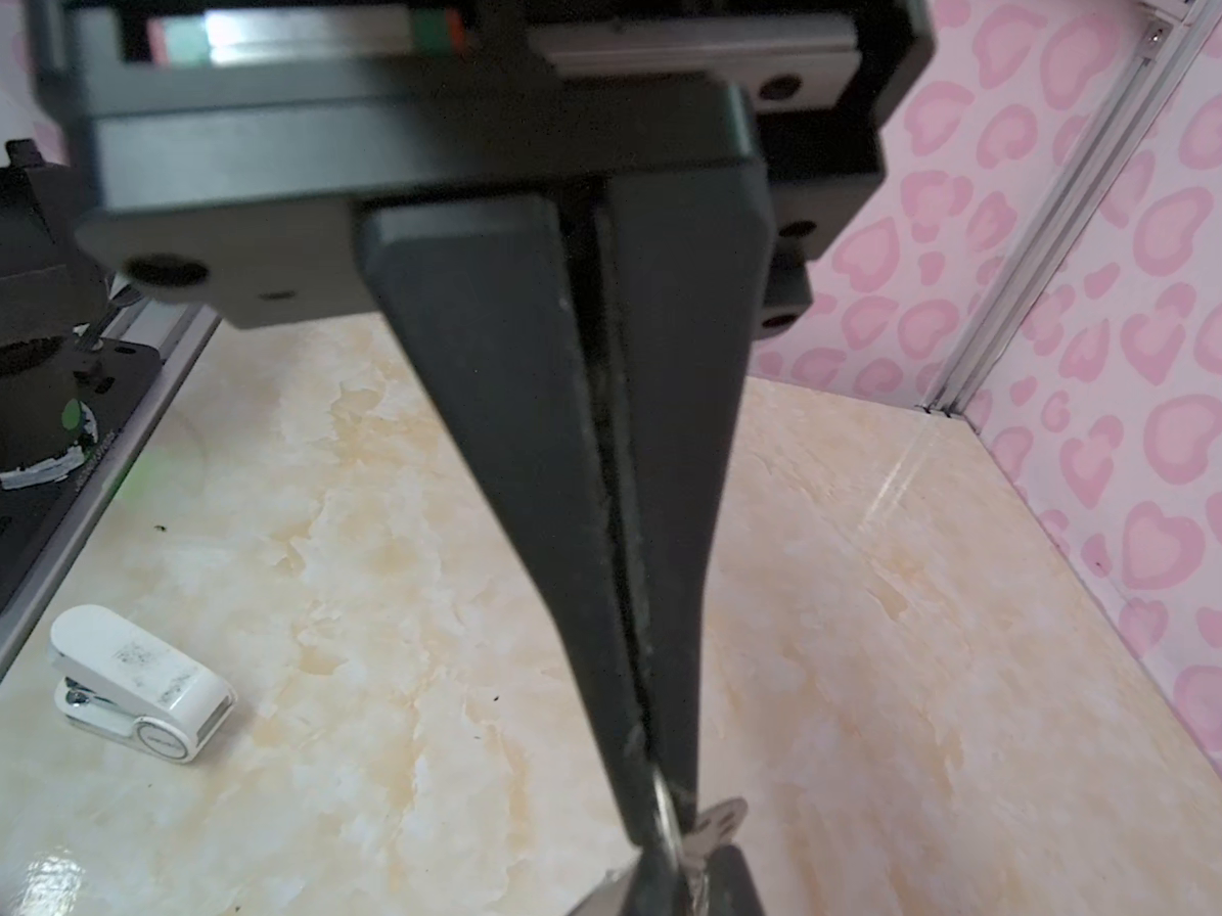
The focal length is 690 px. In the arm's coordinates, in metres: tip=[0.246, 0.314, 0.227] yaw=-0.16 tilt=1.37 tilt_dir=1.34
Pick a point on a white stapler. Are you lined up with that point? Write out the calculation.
White stapler: at (133, 688)
Where the gripper would land if lowered vertically: below the image
Error right in the image ≈ -0.164 m
Error up in the image ≈ 0.122 m
Image right, in the arm's axes = (cos(yaw), sin(yaw)) = (cos(-0.16), sin(-0.16)) = (0.987, -0.159)
Image up, in the arm's axes = (-sin(yaw), cos(yaw)) = (0.159, 0.987)
Move = error right * image right + error up * image up = -0.164 * (0.987, -0.159) + 0.122 * (0.159, 0.987) = (-0.142, 0.146) m
New position = tip + move = (0.246, 0.314) + (-0.142, 0.146) = (0.104, 0.460) m
Distance to move = sqrt((-0.142)^2 + 0.146^2) = 0.204 m
Lined up (within 0.02 m)? 0.204 >= 0.02, so no
